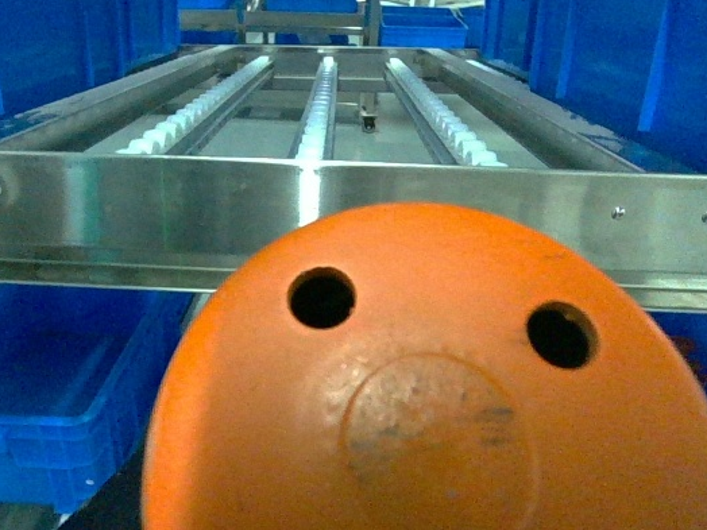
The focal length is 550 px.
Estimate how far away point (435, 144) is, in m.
0.603
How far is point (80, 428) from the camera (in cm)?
67.3
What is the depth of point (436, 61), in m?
1.064
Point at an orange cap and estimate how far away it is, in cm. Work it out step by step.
Position in the image: (435, 395)
Edge pixels: (170, 366), (686, 366)
Size in pixels = 686 − 170 = 516 px
Physical size ≈ 6.6 cm
Depth = focal length × physical size ÷ size in pixels = 550 × 6.6 ÷ 516 = 7.0 cm
